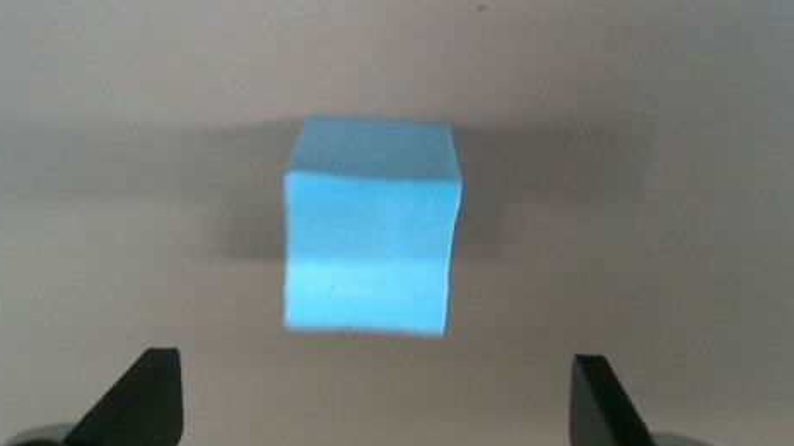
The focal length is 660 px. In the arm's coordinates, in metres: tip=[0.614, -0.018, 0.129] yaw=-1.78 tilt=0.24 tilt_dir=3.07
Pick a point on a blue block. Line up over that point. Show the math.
Blue block: pixel (373, 229)
Spot straight below the gripper: (381, 259)
Error right in the picture ≈ -0.002 m
Error up in the picture ≈ 0.012 m
Picture right, in the arm's axes = (cos(yaw), sin(yaw)) = (cos(-1.78), sin(-1.78)) = (-0.208, -0.978)
Picture up, in the arm's axes = (-sin(yaw), cos(yaw)) = (0.978, -0.208)
Move = error right · picture right + error up · picture up = -0.002 · (-0.208, -0.978) + 0.012 · (0.978, -0.208) = (0.012, -0.001) m
Goal = tip + move = (0.614, -0.018) + (0.012, -0.001) = (0.626, -0.019) m
Length of the move = √(0.012² + (-0.001)²) = 0.012 m
Already lined up (within 0.02 m)? 0.012 < 0.02, so yes
